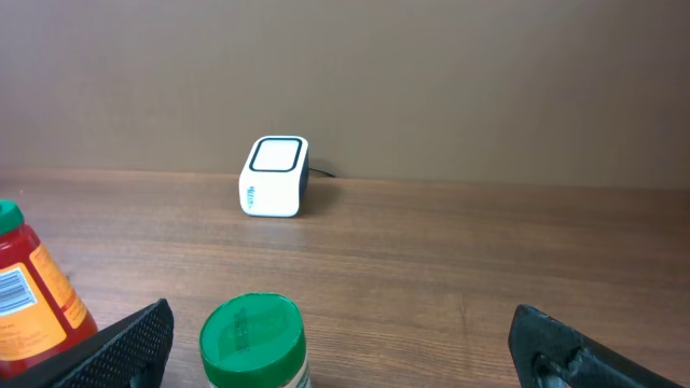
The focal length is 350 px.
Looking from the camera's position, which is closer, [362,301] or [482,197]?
[362,301]

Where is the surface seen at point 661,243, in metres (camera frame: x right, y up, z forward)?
(0.406, -0.063, 0.439)

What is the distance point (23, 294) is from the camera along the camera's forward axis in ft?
0.779

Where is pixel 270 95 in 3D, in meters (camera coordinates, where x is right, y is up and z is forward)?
(-0.122, 0.167, 0.597)

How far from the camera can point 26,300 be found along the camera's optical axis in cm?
23.9

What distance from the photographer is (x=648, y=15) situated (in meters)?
0.469

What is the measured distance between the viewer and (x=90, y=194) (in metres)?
0.607

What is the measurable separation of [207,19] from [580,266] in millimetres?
630

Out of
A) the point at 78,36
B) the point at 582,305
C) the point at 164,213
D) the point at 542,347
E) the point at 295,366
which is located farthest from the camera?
the point at 78,36

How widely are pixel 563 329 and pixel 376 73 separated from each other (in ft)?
1.732

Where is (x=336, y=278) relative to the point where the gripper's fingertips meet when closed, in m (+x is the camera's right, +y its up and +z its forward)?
(-0.005, -0.061, 0.298)

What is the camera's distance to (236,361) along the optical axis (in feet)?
0.658

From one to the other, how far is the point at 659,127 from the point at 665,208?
12.4 centimetres

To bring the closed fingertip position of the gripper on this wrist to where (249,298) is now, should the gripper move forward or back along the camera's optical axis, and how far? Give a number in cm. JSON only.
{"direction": "forward", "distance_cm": 15.2}

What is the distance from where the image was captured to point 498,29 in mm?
503

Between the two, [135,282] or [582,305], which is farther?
[135,282]

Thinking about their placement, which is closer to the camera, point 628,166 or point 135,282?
point 135,282

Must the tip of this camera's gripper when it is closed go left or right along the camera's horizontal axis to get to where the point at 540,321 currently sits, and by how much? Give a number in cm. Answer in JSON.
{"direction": "right", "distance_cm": 4.7}

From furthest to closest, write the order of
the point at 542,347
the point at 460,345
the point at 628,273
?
the point at 628,273 → the point at 460,345 → the point at 542,347

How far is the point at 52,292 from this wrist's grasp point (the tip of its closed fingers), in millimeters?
265

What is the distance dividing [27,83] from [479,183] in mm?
856

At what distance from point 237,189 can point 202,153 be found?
0.397 ft

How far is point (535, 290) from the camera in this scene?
1.208 ft

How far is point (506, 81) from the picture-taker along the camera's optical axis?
53.3cm

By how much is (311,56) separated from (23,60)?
0.541 meters

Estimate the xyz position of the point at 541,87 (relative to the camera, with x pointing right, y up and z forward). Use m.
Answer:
(0.306, 0.161, 0.530)

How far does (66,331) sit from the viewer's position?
10.28 inches
